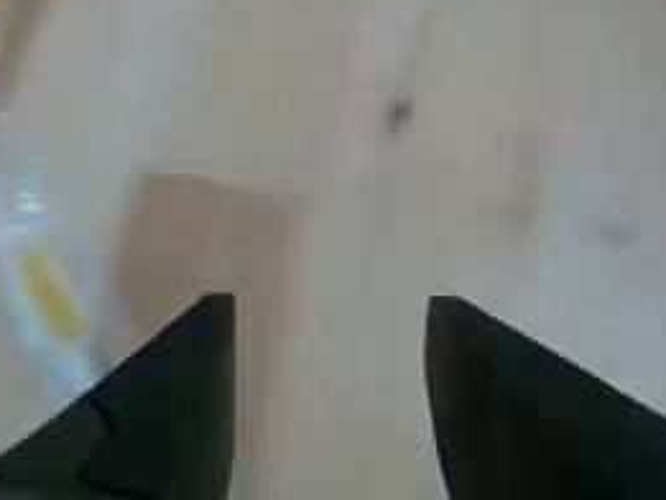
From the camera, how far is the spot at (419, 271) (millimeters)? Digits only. 186
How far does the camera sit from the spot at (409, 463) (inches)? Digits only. 7.0
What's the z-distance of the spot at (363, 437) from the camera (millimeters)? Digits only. 179
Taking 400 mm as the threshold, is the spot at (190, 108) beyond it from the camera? no
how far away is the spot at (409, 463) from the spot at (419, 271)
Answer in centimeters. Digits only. 4.0
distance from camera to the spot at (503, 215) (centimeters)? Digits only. 18.9
